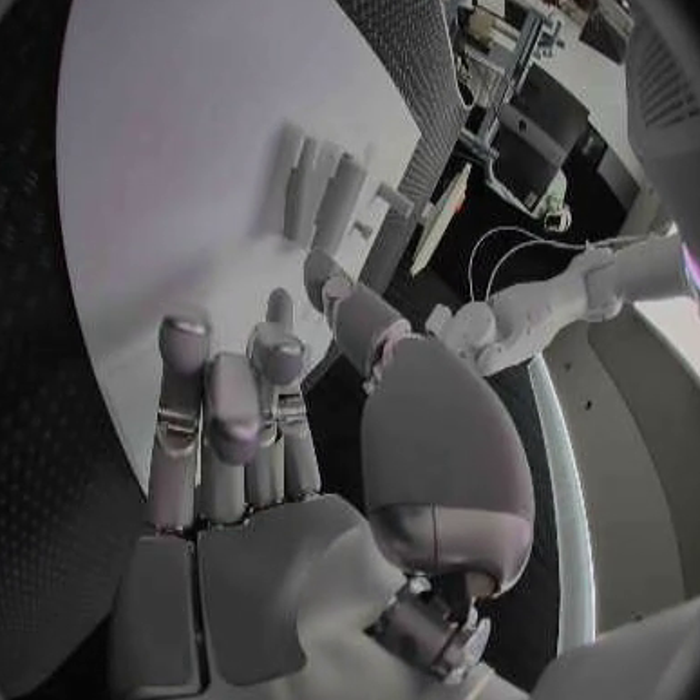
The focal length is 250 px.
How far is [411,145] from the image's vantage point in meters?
0.28

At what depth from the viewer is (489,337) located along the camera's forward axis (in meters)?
0.39

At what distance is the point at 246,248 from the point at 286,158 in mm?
52

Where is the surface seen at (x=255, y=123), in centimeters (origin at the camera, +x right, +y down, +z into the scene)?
(-4.3, -8.9, 9.3)

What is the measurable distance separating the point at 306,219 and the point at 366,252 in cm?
22.3

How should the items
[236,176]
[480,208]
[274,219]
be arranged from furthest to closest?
[480,208] → [274,219] → [236,176]

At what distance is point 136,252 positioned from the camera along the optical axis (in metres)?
0.07

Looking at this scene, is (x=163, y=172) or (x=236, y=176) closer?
(x=163, y=172)

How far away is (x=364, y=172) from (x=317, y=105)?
0.158 feet

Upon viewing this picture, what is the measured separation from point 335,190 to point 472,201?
98.72 inches

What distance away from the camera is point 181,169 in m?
0.07

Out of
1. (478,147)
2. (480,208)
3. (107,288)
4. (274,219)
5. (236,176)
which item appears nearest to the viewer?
(107,288)

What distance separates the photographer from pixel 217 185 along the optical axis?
0.10 m

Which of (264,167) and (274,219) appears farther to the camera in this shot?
(274,219)

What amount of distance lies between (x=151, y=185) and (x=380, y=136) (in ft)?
0.68

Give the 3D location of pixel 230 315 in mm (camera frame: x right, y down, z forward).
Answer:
(-86, -21, 162)

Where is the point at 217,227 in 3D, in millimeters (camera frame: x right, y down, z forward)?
(-69, -54, 111)

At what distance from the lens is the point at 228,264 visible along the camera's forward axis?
134 millimetres

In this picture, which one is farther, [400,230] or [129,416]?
[400,230]

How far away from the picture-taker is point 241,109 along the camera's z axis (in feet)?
0.27

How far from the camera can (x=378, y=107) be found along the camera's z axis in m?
0.17

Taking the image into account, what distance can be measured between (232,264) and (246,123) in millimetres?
70

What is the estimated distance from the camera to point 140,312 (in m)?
0.09
